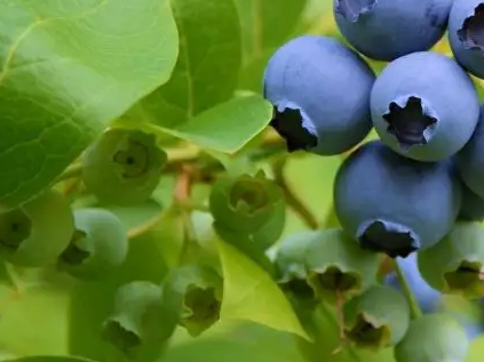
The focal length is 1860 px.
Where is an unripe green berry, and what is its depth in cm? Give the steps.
Position in the image: (326, 265)
Edges: (275, 259), (375, 271)
Size in the image = √((375 − 275)² + (271 − 259)²) = 101 px
Physical size ≈ 1.2 cm
Depth = focal length × physical size ÷ size in the image = 1860 × 1.2 ÷ 101 = 22.1 cm
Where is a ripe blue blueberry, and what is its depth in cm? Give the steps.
Position in the image: (395, 199)
Edges: (334, 184), (457, 216)
Size in the image = √((457 − 334)² + (216 − 184)²) = 127 px
Physical size ≈ 1.5 cm
Depth = focal length × physical size ÷ size in the image = 1860 × 1.5 ÷ 127 = 22.0 cm
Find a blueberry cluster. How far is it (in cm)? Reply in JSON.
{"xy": [442, 95], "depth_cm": 21.0}
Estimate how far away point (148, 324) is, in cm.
23.1
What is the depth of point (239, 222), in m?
0.224
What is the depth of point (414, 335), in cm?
23.3
